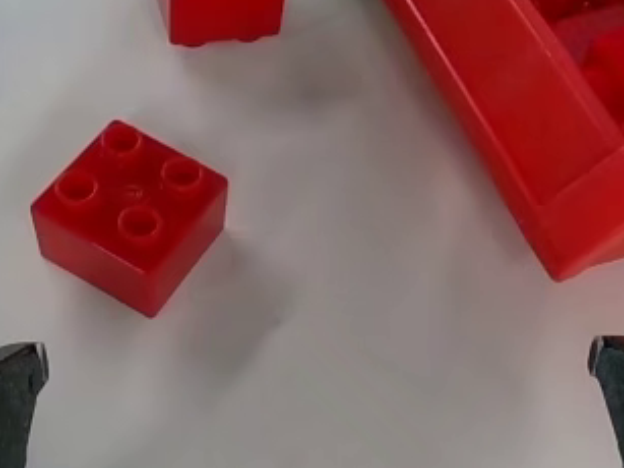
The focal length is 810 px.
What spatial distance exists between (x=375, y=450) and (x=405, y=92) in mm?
112

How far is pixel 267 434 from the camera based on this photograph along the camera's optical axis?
0.575 feet

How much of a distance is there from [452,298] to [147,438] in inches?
3.25

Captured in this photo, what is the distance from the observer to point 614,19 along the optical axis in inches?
8.63

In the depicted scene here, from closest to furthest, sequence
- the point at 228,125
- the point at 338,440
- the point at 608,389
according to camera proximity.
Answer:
1. the point at 608,389
2. the point at 338,440
3. the point at 228,125

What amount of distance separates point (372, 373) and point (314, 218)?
46 mm

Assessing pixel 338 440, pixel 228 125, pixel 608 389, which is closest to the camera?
pixel 608 389

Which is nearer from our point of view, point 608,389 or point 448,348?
point 608,389

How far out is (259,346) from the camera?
0.19m

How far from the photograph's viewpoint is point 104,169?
0.593ft

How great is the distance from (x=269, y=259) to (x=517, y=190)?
0.06 metres

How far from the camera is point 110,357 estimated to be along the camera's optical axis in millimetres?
181

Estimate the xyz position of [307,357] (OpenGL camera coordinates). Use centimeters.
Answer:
(-0.1, -2.9, -18.8)

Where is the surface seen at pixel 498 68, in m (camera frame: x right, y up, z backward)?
(0.045, 0.040, -0.200)

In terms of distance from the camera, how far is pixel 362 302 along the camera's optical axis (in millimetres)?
198

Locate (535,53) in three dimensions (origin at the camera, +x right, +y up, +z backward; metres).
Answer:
(0.052, 0.042, -0.194)

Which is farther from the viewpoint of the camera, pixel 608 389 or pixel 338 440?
pixel 338 440

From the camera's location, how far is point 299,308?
19.5cm

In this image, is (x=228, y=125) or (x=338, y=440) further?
(x=228, y=125)

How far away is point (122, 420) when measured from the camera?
173 mm

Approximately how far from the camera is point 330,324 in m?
0.19

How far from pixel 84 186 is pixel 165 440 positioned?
5.9 centimetres
